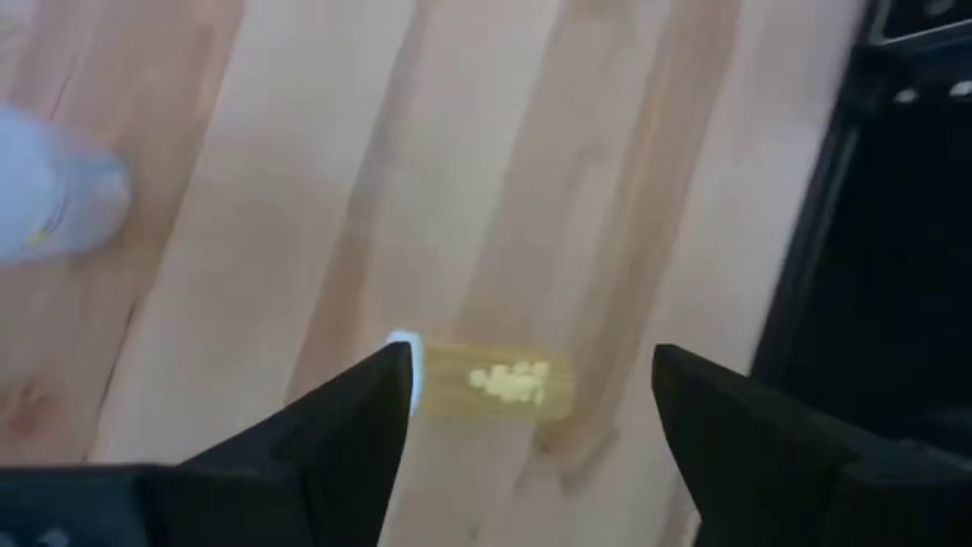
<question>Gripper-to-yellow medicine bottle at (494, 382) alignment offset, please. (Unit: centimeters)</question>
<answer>Left 0.9 cm, down 3.9 cm</answer>
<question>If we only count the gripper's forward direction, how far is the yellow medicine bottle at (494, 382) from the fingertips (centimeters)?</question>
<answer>Approximately 5.6 cm</answer>
